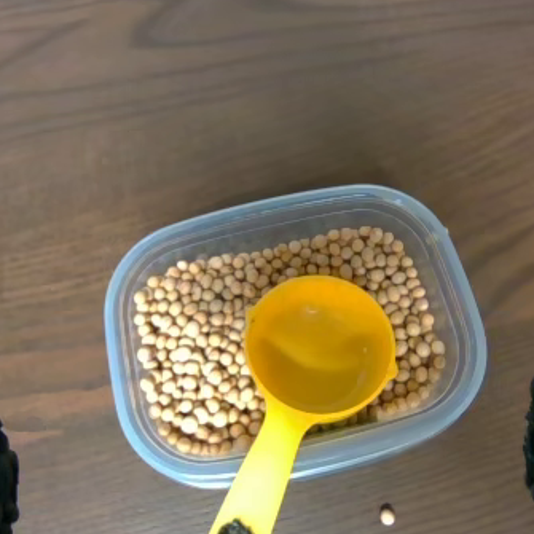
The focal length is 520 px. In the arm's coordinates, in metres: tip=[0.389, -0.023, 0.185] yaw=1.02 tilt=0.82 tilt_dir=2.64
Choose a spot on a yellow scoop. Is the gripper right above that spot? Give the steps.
Yellow scoop: pixel (321, 346)
Going straight down, the gripper lands at: (265, 464)
Offset right in the picture ≈ 0.025 m
Offset up in the picture ≈ 0.049 m
Picture right, in the arm's axes = (cos(yaw), sin(yaw)) = (cos(1.02), sin(1.02)) = (0.523, 0.852)
Picture up, in the arm's axes = (-sin(yaw), cos(yaw)) = (-0.852, 0.523)
Move = offset right * picture right + offset up * picture up = 0.025 * (0.523, 0.852) + 0.049 * (-0.852, 0.523) = (-0.029, 0.047) m
New position = tip + move = (0.389, -0.023) + (-0.029, 0.047) = (0.360, 0.024) m
Length of the move = sqrt((-0.029)^2 + 0.047^2) = 0.055 m
Lined up (within 0.02 m)? 0.055 >= 0.02, so no
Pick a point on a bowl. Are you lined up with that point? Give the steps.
Bowl: pixel (257, 225)
Going straight down, the gripper lands at: (265, 464)
Offset right in the picture ≈ -0.004 m
Offset up in the picture ≈ 0.107 m
Picture right, in the arm's axes = (cos(yaw), sin(yaw)) = (cos(1.02), sin(1.02)) = (0.523, 0.852)
Picture up, in the arm's axes = (-sin(yaw), cos(yaw)) = (-0.852, 0.523)
Move = offset right * picture right + offset up * picture up = -0.004 * (0.523, 0.852) + 0.107 * (-0.852, 0.523) = (-0.093, 0.053) m
New position = tip + move = (0.389, -0.023) + (-0.093, 0.053) = (0.296, 0.030) m
Length of the move = sqrt((-0.093)^2 + 0.053^2) = 0.107 m
Lined up (within 0.02 m)? 0.107 >= 0.02, so no
